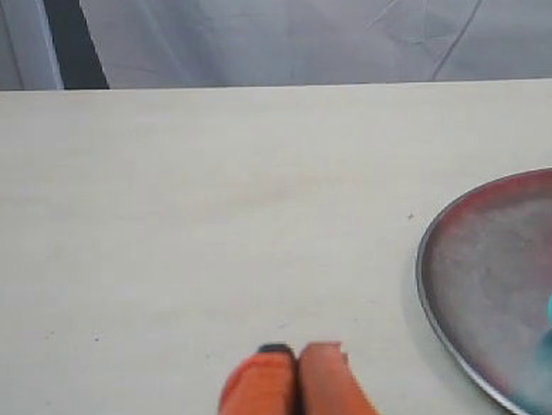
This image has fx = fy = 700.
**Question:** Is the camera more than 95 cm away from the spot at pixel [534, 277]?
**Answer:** no

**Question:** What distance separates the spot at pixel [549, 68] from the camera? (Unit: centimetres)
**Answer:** 83.0 cm

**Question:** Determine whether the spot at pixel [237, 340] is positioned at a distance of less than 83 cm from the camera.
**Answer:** yes

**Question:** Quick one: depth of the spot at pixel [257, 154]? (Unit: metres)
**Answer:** 0.582 m

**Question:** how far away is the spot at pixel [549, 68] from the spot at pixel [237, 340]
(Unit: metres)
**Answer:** 0.608 m

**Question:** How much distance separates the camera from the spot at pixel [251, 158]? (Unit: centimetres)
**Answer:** 57.5 cm

